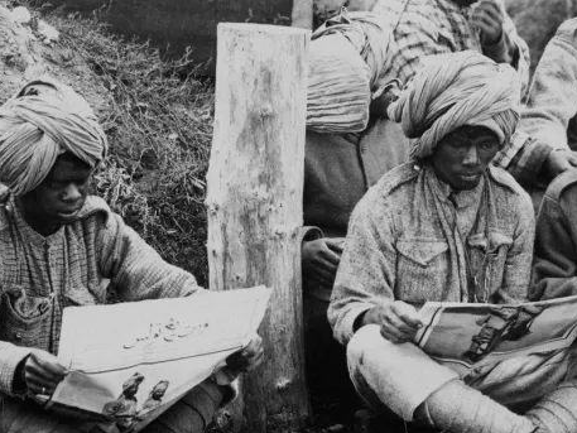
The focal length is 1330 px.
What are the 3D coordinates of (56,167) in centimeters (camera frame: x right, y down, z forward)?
(-73, -15, 415)

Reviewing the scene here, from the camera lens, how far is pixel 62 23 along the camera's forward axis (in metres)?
7.04

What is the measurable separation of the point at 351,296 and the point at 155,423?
2.95 ft

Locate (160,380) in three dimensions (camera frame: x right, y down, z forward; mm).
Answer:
(-389, 501, 4051)

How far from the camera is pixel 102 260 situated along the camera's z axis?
4.48 meters

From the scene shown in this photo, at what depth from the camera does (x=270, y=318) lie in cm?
512

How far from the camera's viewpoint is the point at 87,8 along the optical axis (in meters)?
7.51

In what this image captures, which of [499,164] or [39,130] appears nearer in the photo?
[39,130]

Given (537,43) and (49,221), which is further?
(537,43)

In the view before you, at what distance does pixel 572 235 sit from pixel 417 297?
78cm

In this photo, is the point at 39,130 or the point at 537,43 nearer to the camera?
the point at 39,130

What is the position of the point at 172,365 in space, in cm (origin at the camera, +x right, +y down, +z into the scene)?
(-35, 45, 405)

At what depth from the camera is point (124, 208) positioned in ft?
19.8

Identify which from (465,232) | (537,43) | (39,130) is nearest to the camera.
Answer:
(39,130)

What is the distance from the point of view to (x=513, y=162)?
5.84 metres

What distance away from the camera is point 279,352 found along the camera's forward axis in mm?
5156

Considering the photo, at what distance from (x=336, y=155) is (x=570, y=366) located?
4.23 feet

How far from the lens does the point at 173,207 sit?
20.2 feet

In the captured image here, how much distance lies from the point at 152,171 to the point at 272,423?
168 centimetres

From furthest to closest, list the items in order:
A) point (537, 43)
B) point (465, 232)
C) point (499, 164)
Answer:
point (537, 43) > point (499, 164) > point (465, 232)

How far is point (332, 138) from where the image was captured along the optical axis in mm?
5474

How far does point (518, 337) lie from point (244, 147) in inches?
47.9

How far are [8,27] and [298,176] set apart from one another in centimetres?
224
